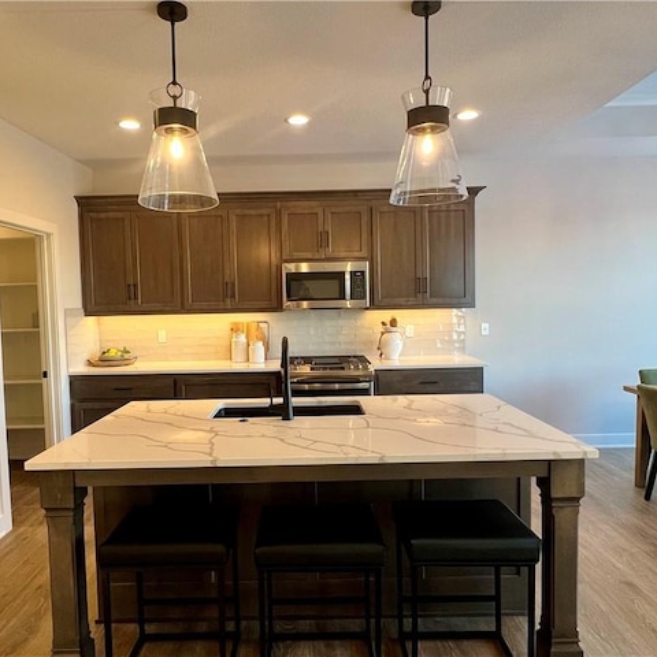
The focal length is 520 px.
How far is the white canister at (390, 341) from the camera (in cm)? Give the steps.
Endpoints: (388, 327), (388, 360)
True size ≈ 28.3 cm
Size in the image = 360 − 327 = 33 px
Depth = focal length × true size / size in the image = 520 × 28.3 / 33 = 445.9 cm
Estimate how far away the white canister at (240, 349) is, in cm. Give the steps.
Endpoints: (239, 332), (239, 362)
True size ≈ 26.2 cm
Size in the image = 362 − 332 = 30 px
Depth = focal length × true size / size in the image = 520 × 26.2 / 30 = 454.1 cm
